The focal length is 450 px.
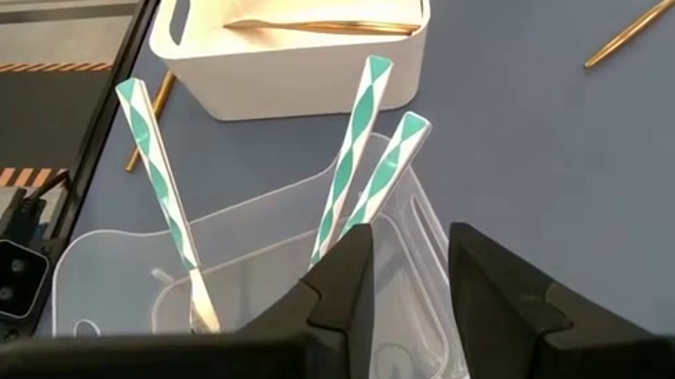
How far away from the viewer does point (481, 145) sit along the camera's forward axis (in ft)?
1.090

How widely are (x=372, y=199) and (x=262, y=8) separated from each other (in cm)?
27.2

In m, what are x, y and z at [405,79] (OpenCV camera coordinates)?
(0.051, -0.082, 0.327)

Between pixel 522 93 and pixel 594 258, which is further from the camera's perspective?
pixel 522 93

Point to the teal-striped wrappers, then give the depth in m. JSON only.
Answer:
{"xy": [354, 150], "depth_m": 0.240}

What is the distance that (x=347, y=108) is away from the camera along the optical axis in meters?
0.356

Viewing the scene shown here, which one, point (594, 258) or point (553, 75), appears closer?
point (594, 258)

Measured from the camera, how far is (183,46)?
36.1 cm

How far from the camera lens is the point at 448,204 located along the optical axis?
0.314 meters

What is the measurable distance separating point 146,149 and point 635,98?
353 mm

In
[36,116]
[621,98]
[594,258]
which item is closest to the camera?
[594,258]

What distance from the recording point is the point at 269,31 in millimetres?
405

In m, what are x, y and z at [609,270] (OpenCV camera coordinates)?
(0.174, 0.052, 0.275)

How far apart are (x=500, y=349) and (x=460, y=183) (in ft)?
0.836

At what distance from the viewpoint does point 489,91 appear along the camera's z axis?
1.165 ft

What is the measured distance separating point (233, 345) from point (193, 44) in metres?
0.392

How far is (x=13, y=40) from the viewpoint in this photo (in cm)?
176.5

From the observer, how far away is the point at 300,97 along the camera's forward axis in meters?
0.342
